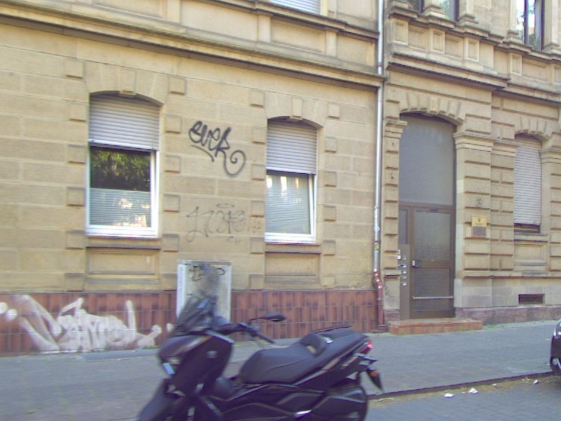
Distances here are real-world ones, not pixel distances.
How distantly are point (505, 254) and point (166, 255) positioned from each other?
23.9 feet

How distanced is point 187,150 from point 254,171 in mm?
1161

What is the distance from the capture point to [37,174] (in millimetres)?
8326

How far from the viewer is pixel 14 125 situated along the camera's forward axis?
27.0ft

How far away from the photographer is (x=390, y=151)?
10874mm

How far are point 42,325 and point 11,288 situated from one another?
63cm

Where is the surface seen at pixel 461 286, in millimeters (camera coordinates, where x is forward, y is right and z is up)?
(11534, 3604, -1465)

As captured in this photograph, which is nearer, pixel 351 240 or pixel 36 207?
pixel 36 207

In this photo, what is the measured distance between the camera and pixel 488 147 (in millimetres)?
12300

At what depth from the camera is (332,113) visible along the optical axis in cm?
1058

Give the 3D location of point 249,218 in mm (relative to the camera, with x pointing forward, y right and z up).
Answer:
(9741, -503, -142)

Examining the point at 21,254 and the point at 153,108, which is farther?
the point at 153,108

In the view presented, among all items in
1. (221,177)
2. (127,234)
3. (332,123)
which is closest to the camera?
(127,234)

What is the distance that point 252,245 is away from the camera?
383 inches

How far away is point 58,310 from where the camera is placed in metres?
8.20

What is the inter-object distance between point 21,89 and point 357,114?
559 centimetres

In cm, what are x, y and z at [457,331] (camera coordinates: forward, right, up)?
(1012, 311, -204)

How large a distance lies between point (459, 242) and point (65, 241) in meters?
7.33

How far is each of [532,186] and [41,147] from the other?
33.4ft

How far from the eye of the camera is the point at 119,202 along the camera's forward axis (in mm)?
9192

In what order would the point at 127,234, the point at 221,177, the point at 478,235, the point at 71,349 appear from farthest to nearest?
1. the point at 478,235
2. the point at 221,177
3. the point at 127,234
4. the point at 71,349

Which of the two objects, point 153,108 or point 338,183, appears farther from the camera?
point 338,183

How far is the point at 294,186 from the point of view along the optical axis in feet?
35.0
